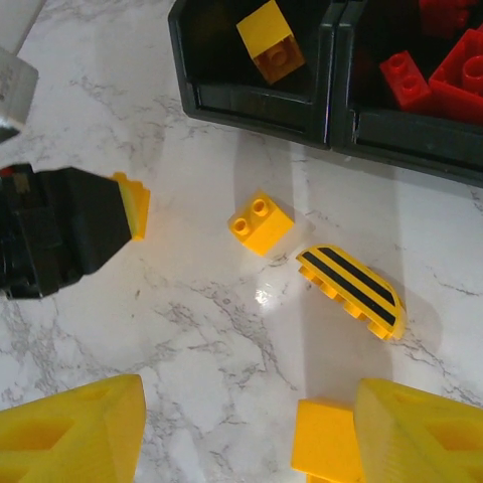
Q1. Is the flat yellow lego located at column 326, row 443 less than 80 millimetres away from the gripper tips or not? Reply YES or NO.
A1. NO.

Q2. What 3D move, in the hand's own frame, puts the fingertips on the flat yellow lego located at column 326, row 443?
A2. 36 millimetres to the right, then 89 millimetres down, then 59 millimetres forward.

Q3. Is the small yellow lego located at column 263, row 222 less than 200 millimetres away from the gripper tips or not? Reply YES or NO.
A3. YES.

